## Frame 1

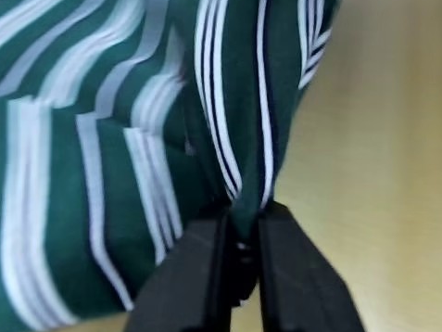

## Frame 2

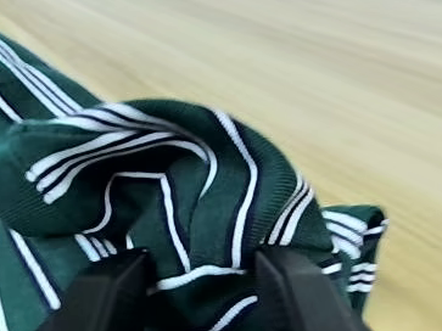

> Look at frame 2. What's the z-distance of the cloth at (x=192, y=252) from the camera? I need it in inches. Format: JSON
{"answer_in": 3.9}
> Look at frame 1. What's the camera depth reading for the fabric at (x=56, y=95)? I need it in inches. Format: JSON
{"answer_in": 6.3}
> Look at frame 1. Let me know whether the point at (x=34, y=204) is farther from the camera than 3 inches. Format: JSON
{"answer": true}
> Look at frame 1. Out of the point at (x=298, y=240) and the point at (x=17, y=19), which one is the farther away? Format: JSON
{"answer": "point at (x=17, y=19)"}
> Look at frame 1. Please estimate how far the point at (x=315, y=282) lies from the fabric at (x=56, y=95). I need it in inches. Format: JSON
{"answer_in": 6.5}
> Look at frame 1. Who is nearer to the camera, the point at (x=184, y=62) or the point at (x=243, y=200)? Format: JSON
{"answer": "point at (x=243, y=200)"}
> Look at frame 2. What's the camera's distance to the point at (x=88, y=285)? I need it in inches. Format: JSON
{"answer_in": 2.9}
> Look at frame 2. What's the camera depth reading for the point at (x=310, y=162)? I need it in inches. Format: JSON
{"answer_in": 7.6}
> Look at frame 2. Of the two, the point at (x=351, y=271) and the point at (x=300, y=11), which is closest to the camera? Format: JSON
{"answer": "point at (x=351, y=271)"}
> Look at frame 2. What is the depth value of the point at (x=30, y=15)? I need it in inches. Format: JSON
{"answer_in": 15.8}
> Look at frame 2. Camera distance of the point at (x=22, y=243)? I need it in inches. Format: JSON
{"answer_in": 4.3}
